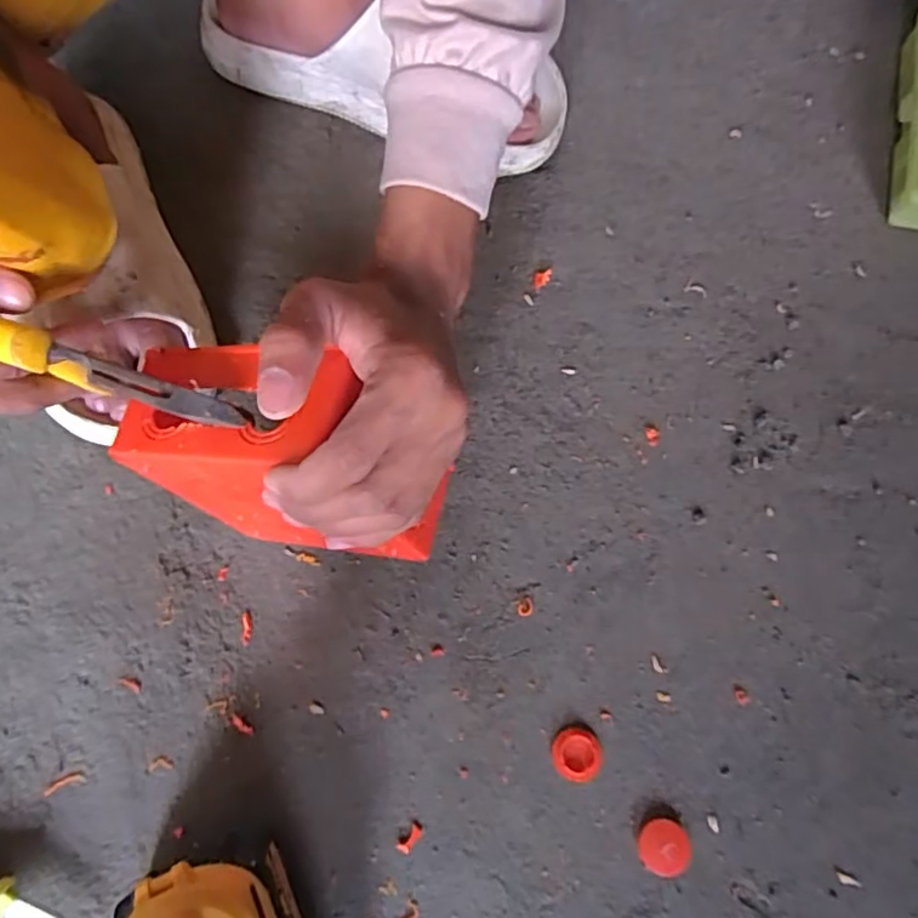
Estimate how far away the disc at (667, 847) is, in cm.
37.0
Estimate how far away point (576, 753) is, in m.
0.38
